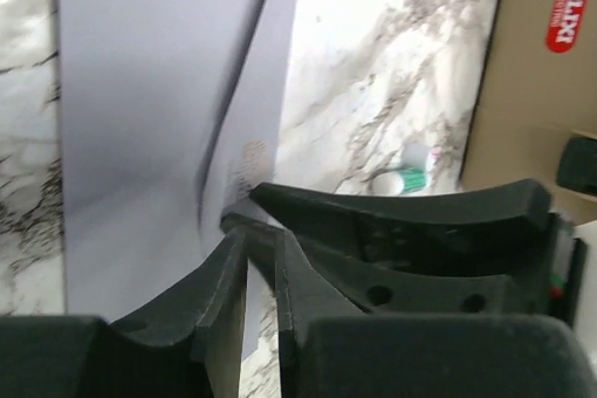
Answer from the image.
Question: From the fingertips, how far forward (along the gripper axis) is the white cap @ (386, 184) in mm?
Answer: 131 millimetres

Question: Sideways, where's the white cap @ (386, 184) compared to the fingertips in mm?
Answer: right 83 millimetres

